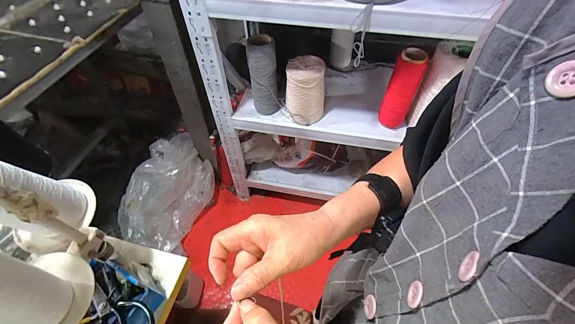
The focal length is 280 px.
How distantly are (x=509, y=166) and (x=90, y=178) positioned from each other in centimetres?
162.6

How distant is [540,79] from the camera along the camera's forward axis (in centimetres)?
19.7

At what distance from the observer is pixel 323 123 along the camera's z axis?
3.525ft

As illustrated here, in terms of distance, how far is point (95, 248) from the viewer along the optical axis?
0.435 meters

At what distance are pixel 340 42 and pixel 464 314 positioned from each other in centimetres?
116.9

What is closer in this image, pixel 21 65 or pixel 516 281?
pixel 516 281

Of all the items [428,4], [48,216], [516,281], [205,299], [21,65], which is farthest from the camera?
[205,299]

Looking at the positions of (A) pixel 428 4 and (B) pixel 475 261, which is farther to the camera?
(A) pixel 428 4

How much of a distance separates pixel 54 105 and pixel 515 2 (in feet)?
6.935

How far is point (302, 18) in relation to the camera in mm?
736

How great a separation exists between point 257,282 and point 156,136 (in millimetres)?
1695

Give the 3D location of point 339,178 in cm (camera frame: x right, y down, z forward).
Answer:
(26.5, 8.6, 142.9)

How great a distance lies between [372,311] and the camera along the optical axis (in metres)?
0.295

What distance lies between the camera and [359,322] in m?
0.395

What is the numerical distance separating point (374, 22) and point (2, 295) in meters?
0.830

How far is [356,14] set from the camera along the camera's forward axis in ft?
2.314

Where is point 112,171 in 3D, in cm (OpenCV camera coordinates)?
(-92.0, 5.1, 147.6)

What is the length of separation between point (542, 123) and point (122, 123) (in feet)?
6.351

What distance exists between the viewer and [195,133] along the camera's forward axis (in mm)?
1406

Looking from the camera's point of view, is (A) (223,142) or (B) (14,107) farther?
(A) (223,142)

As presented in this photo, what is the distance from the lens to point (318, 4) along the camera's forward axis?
716mm

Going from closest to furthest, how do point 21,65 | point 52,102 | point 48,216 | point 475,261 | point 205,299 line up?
point 475,261
point 48,216
point 21,65
point 205,299
point 52,102

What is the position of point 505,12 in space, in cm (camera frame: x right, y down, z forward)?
(17.4, -12.0, 22.5)
